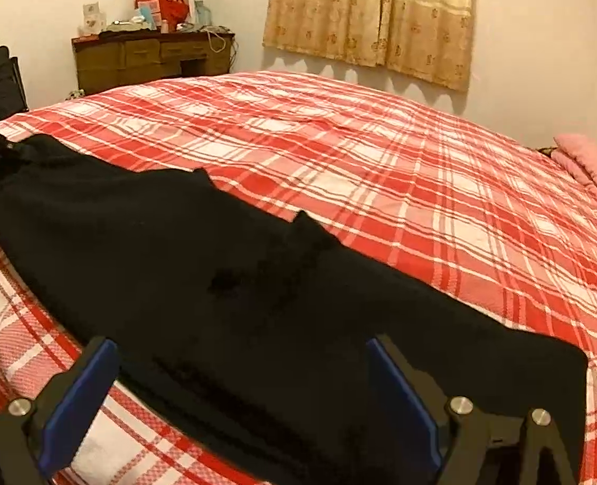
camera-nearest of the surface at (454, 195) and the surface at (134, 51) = the surface at (454, 195)
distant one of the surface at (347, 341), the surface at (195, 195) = the surface at (195, 195)
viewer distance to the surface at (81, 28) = 1475 mm
